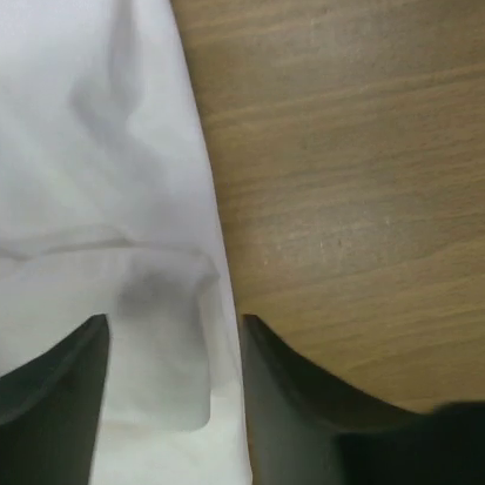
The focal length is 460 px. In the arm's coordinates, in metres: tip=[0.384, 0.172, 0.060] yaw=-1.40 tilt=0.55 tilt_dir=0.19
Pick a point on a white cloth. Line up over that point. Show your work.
White cloth: at (36, 101)
Going straight down, the gripper lands at: (177, 289)
Offset right in the image ≈ -0.048 m
Offset up in the image ≈ 0.070 m
Image right, in the arm's axes = (cos(yaw), sin(yaw)) = (cos(-1.40), sin(-1.40)) = (0.170, -0.985)
Image up, in the arm's axes = (-sin(yaw), cos(yaw)) = (0.985, 0.170)
Move = offset right · image right + offset up · image up = -0.048 · (0.170, -0.985) + 0.070 · (0.985, 0.170) = (0.061, 0.059) m
Goal = tip + move = (0.384, 0.172) + (0.061, 0.059) = (0.445, 0.231) m
Length of the move = √(0.061² + 0.059²) = 0.085 m
Already lined up (within 0.02 m)? 0.085 ≥ 0.02, so no
